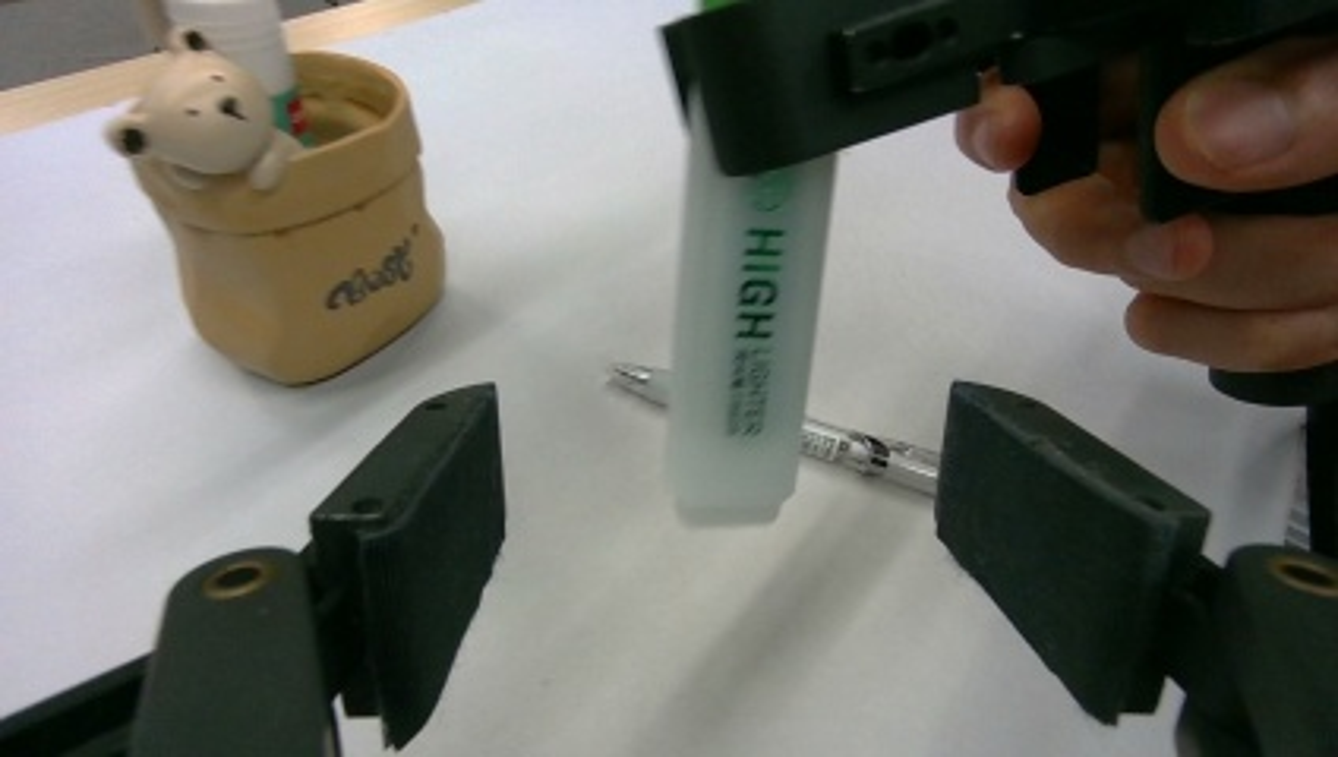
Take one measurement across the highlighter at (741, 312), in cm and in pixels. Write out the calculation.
Actual size ~ 2.4 cm
Endpoints: (675, 308), (814, 317)
Size in pixels = sqrt((814 - 675)**2 + (317 - 308)**2) = 139 px
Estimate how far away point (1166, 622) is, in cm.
6.9
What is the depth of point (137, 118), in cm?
15.5
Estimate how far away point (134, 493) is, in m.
0.20
